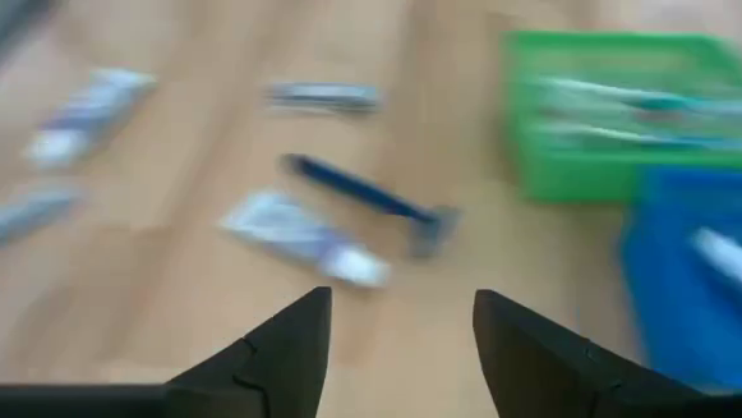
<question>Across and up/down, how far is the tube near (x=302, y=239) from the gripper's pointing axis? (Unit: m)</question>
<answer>Shift 0.051 m left and 0.031 m down.</answer>
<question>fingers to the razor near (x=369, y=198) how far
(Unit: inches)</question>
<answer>6.0 in away.</answer>
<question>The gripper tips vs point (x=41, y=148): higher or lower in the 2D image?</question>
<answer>The gripper tips are lower in the 2D image.</answer>
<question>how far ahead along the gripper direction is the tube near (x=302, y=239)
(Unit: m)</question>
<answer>0.123 m.</answer>
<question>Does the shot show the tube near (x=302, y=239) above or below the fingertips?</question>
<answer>In the shot, the tube near (x=302, y=239) is above the fingertips.</answer>
